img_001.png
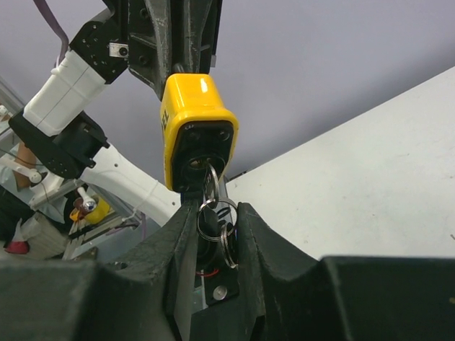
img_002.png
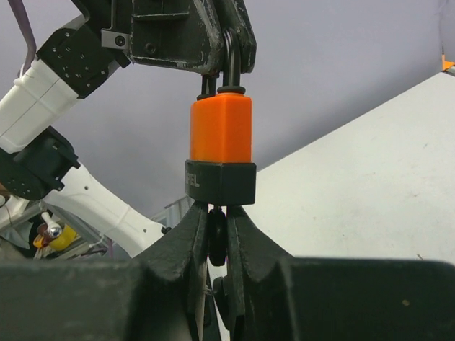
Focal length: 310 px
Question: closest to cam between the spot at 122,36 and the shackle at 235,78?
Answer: shackle at 235,78

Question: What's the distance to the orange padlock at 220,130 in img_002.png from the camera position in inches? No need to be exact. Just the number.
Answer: 5

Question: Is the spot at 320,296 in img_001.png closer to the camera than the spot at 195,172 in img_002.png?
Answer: Yes

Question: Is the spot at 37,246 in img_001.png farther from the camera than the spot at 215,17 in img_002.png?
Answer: Yes

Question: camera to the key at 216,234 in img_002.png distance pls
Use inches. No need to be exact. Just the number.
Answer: 5

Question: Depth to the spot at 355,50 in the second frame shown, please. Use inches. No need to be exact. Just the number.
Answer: 29

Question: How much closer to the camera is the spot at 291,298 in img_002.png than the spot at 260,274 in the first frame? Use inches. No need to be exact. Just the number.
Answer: 2

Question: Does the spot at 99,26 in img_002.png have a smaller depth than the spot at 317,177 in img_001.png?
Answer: Yes

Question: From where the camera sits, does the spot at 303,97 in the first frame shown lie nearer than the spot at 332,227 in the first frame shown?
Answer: No

